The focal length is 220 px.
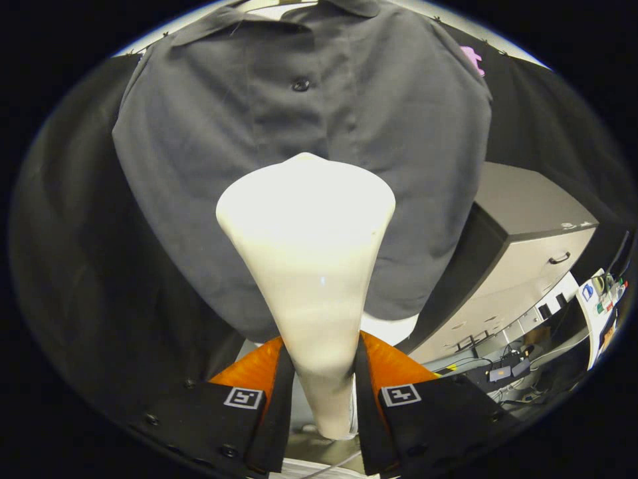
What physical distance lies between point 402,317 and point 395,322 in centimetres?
2.5

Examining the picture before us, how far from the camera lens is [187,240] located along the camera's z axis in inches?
9.37

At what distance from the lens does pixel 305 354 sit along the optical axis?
0.11 m

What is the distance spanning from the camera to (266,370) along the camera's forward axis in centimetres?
9.0

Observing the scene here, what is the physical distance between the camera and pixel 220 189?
8.27 inches

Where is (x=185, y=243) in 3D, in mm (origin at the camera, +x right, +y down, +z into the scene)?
(-170, 3, 239)

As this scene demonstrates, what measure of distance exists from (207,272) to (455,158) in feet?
1.18

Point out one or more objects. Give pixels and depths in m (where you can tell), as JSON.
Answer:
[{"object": "hanging grey shirt", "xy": [211, 166], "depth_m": 0.194}, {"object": "white steamer", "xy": [308, 266]}]

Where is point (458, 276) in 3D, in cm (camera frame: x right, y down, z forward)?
(24.5, 7.2, 32.2)

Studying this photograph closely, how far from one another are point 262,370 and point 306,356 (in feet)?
0.10

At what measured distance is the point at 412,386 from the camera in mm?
61

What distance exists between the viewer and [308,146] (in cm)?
19.8

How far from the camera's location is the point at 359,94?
169mm

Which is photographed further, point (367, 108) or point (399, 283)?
point (399, 283)

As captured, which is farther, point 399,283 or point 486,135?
point 399,283

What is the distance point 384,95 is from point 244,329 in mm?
446

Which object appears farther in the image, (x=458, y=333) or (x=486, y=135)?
(x=458, y=333)

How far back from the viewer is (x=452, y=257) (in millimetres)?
334
